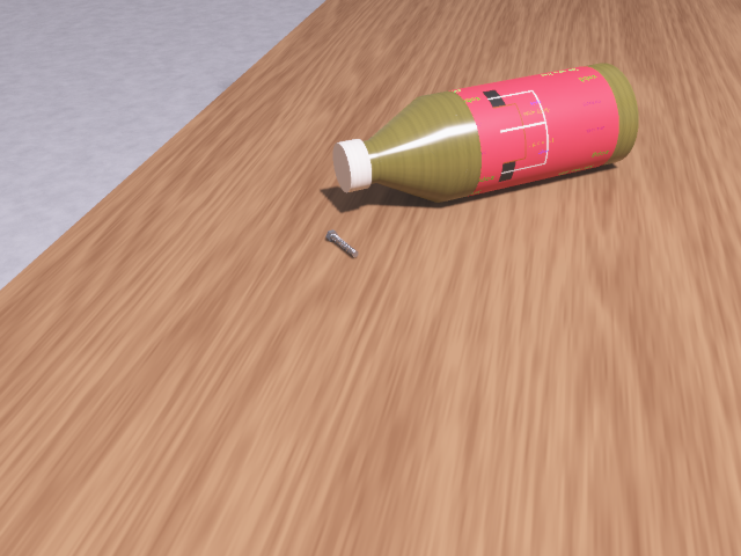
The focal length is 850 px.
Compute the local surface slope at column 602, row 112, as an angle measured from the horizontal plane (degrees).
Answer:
64
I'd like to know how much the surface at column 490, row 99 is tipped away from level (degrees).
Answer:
22
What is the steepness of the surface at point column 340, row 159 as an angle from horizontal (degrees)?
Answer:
89
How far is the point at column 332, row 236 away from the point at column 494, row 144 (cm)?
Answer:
11.0
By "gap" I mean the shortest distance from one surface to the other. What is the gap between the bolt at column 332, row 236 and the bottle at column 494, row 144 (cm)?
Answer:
2.6
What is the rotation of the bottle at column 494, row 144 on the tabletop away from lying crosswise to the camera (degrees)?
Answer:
23
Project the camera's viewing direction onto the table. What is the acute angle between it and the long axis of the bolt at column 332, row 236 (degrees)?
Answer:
30
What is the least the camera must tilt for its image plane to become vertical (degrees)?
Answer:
31
